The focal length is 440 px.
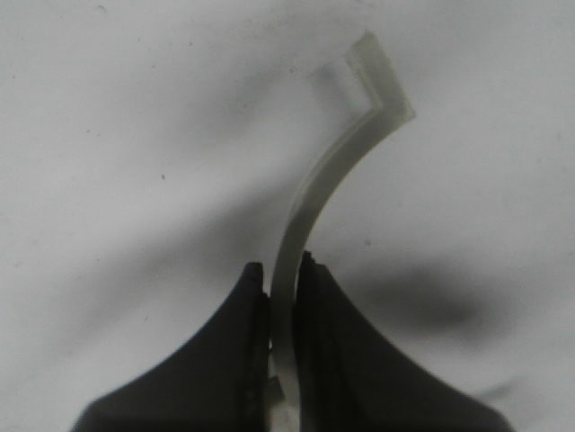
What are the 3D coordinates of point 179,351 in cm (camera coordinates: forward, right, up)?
(7.9, -1.9, -2.7)

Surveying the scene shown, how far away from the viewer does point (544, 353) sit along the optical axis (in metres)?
0.163

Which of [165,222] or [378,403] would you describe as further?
[165,222]

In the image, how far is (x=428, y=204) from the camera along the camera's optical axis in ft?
0.511

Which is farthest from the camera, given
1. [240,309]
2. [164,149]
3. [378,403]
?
[164,149]

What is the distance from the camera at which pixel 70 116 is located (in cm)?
14.7

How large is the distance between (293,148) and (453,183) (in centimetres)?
5.8

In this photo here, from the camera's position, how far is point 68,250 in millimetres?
153

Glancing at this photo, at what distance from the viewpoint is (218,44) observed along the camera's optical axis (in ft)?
0.481

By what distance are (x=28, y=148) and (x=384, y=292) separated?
132 millimetres

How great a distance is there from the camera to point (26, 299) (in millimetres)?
154

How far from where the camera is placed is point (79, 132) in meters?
0.148

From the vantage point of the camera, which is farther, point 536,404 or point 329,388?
point 536,404

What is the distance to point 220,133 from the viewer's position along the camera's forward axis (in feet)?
0.491

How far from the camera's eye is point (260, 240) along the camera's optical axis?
0.154 m

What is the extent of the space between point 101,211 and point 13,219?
1.16 inches

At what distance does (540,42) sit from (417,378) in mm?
131

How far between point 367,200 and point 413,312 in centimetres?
4.4

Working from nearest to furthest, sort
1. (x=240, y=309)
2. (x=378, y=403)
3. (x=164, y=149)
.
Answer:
(x=378, y=403) → (x=240, y=309) → (x=164, y=149)

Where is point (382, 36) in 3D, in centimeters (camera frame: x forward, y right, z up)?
(14.8, 3.2, 5.3)

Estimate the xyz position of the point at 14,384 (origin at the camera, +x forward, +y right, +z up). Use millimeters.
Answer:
(157, -97, -67)

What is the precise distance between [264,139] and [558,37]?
106mm
